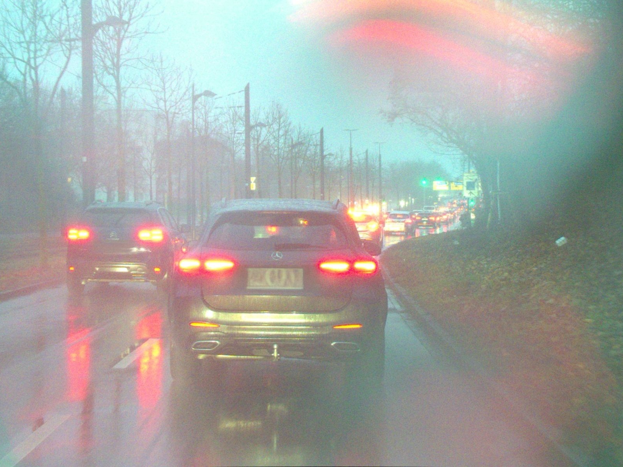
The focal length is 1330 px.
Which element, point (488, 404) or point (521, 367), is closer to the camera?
point (488, 404)

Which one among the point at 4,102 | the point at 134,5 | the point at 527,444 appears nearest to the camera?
the point at 527,444

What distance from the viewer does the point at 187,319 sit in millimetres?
10444

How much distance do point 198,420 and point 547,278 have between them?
10.1m

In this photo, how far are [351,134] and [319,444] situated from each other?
7.95 feet

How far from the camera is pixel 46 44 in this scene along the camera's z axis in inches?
1230

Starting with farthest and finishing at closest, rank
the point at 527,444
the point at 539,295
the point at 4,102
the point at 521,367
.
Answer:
the point at 4,102
the point at 539,295
the point at 521,367
the point at 527,444

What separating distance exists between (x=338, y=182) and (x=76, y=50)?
20868 mm

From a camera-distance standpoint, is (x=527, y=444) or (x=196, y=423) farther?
(x=196, y=423)

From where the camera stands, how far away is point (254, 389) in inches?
410

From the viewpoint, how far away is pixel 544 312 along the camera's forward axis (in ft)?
51.8

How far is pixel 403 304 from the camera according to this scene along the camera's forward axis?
10.5m

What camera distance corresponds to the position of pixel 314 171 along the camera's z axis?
10528 millimetres

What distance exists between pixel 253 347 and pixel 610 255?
8827mm

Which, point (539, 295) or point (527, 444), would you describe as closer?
point (527, 444)

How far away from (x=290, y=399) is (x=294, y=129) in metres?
2.11

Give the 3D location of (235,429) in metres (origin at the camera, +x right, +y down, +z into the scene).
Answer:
(-0.59, 1.52, 10.41)

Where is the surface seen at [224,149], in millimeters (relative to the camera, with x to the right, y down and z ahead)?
(-679, -657, 10451)

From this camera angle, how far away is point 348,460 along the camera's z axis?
10.4 metres

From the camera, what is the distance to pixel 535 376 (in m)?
10.8

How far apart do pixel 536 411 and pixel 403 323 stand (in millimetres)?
1469

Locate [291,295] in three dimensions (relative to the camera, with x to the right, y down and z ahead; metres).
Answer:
(-0.16, 0.49, 10.51)

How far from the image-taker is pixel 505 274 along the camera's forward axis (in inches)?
897
